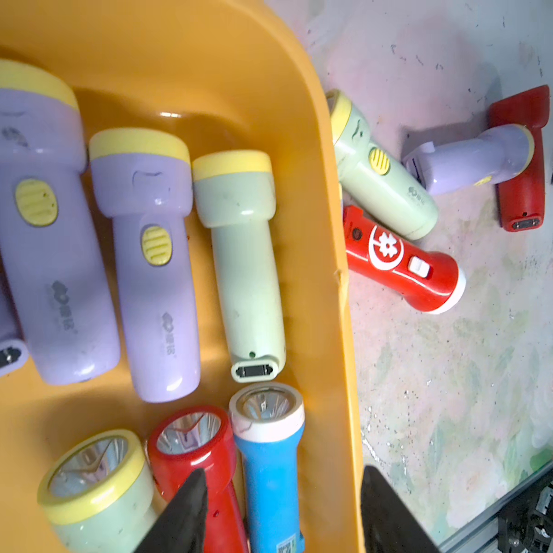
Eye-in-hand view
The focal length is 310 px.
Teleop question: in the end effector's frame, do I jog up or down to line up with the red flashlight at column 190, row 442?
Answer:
down
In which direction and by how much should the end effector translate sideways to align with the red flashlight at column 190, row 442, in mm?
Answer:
left by 50 mm
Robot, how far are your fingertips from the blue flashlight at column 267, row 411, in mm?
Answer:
92 mm
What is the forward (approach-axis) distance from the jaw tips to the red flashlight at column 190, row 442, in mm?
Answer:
54 mm
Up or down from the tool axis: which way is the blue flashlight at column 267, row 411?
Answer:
down
